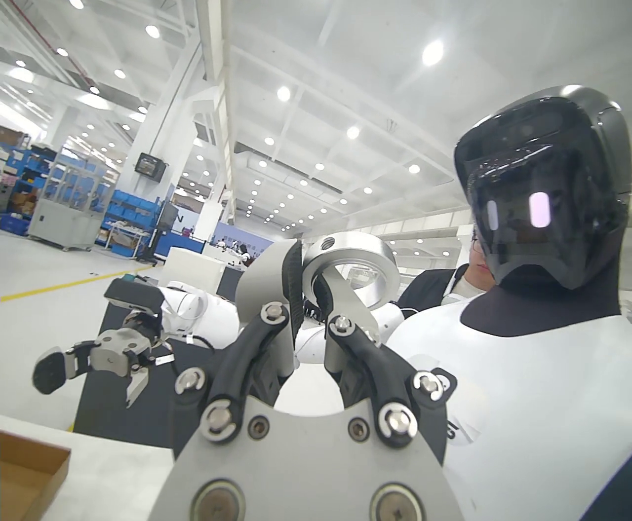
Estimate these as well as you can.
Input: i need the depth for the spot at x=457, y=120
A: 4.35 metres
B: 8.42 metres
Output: A
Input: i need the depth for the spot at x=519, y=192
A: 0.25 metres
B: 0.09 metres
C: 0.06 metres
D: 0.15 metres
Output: A
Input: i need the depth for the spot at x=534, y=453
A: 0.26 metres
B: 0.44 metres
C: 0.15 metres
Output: C
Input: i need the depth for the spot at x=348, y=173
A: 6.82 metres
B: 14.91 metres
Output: A
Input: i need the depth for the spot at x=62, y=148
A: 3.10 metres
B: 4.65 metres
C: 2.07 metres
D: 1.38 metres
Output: B
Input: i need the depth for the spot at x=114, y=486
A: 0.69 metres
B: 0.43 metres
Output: B
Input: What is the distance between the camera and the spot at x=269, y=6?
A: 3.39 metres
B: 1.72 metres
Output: A
